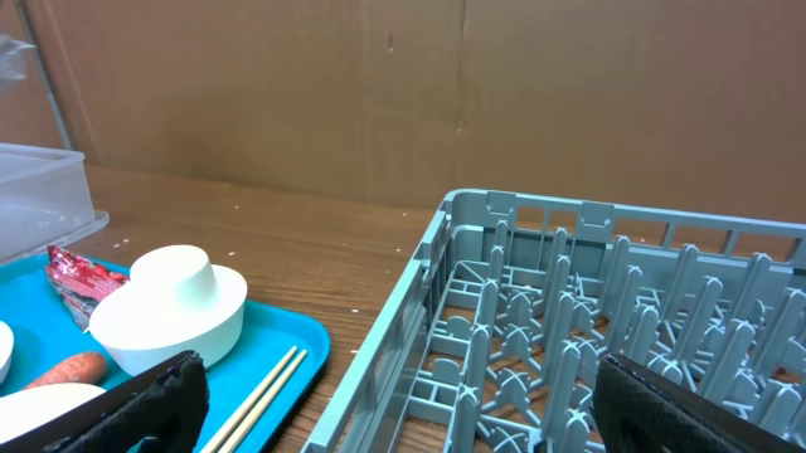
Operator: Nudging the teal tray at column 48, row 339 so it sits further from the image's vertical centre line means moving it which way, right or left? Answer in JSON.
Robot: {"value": "left"}
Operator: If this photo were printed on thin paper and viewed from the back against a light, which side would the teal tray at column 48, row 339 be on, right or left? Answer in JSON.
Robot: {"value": "right"}
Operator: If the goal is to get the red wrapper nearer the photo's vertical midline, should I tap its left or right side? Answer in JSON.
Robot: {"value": "left"}
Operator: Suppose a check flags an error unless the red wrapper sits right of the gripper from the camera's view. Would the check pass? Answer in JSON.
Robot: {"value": "no"}
